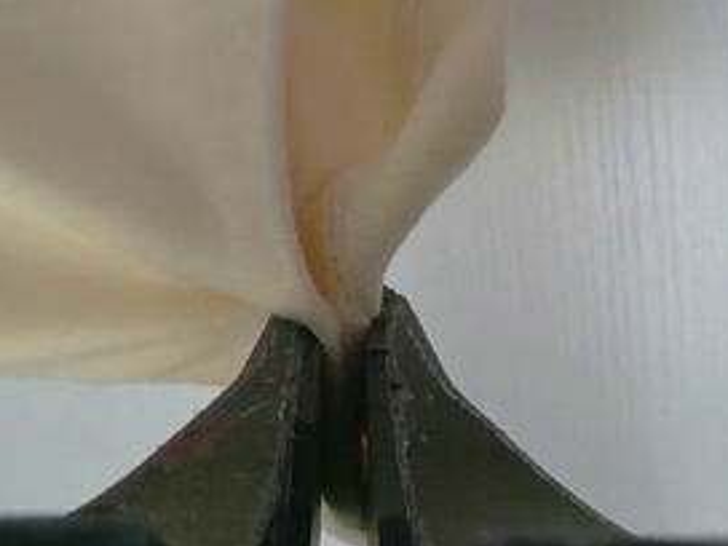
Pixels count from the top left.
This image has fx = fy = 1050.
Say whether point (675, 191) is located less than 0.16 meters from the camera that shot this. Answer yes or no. no
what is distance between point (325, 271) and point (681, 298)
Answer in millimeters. 186 millimeters
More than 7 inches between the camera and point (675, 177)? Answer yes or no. yes
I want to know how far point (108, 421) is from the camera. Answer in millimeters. 407 millimeters
